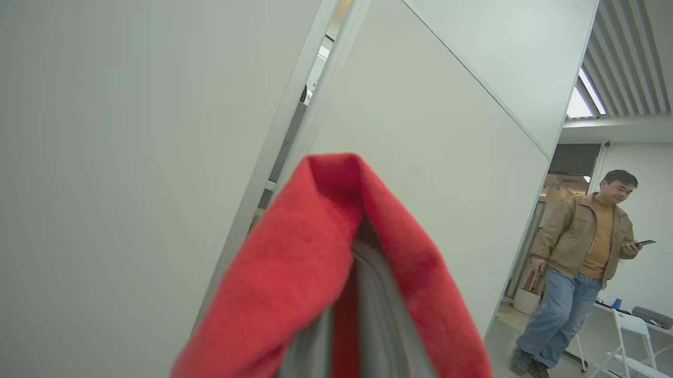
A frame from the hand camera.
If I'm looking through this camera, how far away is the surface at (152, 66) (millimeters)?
The distance from the camera to the surface at (152, 66) is 363 mm.
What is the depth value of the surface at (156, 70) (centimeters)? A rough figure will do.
Seen from the camera, the surface at (156, 70) lies at a depth of 37 cm.
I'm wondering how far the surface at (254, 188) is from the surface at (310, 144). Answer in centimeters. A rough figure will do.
The distance from the surface at (310, 144) to the surface at (254, 188) is 14 cm.
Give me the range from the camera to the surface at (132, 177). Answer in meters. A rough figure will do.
The surface at (132, 177) appears at a camera distance of 0.38 m.
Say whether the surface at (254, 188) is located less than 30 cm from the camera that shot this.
No.
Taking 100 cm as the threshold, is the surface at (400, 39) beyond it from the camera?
No.
